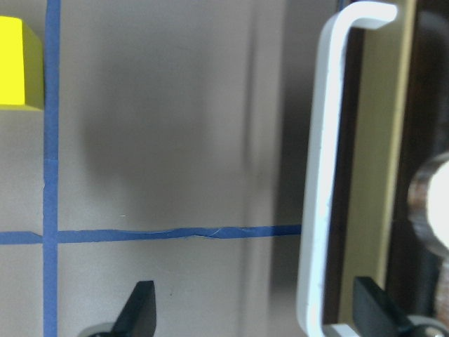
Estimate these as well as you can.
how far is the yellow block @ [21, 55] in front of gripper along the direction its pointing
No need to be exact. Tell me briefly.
5 centimeters.

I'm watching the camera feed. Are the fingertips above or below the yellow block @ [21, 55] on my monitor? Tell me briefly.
The fingertips appear below the yellow block @ [21, 55] in the image.

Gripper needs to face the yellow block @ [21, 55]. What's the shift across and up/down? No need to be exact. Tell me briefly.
Approximately 14 centimeters to the left and 12 centimeters up.

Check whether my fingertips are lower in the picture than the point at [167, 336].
No.

